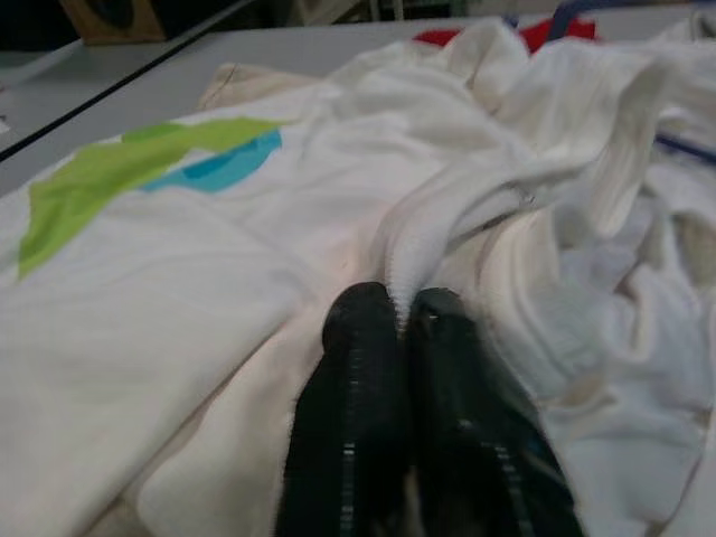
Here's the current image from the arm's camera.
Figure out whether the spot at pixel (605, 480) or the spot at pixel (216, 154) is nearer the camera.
the spot at pixel (605, 480)
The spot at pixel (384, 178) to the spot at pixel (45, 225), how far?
0.156 metres
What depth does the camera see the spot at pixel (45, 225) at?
0.204 metres
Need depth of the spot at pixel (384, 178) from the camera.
0.168 metres
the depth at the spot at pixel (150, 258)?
0.139 metres
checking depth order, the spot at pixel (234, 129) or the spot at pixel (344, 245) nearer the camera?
the spot at pixel (344, 245)
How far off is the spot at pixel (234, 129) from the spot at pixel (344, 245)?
0.184 metres
